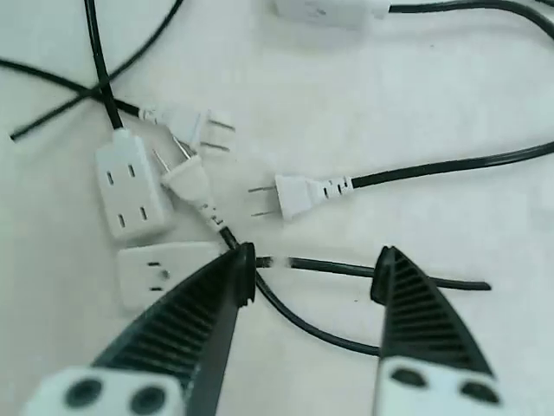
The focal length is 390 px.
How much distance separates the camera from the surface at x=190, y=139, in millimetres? 201mm
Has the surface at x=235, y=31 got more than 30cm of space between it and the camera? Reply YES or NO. NO
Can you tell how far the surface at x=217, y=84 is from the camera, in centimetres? 21.3cm
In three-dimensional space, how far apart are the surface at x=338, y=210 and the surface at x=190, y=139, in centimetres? 8.5cm
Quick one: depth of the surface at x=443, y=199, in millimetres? 199mm
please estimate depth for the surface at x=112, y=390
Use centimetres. 7.0cm
